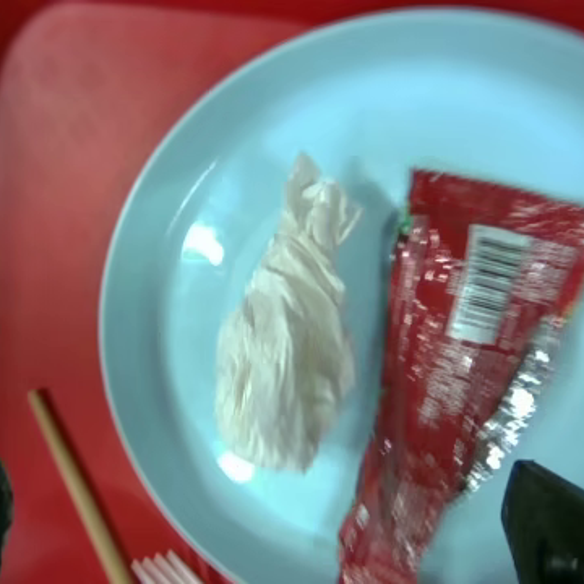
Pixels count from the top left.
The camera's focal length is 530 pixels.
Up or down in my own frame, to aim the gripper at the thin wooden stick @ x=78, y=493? Down.
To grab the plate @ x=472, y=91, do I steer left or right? Right.
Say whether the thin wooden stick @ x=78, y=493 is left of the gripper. Yep.
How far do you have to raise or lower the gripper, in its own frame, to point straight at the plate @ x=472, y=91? Up: 6.1 centimetres.
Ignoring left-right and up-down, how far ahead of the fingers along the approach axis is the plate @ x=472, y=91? 8.0 centimetres.
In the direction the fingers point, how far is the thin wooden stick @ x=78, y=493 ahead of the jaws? 8.7 centimetres.
